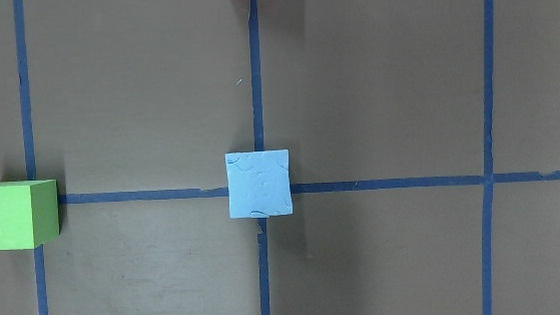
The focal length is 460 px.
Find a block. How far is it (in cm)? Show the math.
Position in the image: (11, 214)
Endpoints: (10, 181), (15, 249)
Size in the image = √((15 - 10)² + (249 - 181)²) = 68 px
Actual size ≈ 6.3 cm
Distance = focal length × actual size / size in the image = 460 × 6.3 / 68 = 42.6 cm
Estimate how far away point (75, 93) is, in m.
0.48
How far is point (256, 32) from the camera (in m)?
0.48
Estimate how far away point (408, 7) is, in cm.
47.6
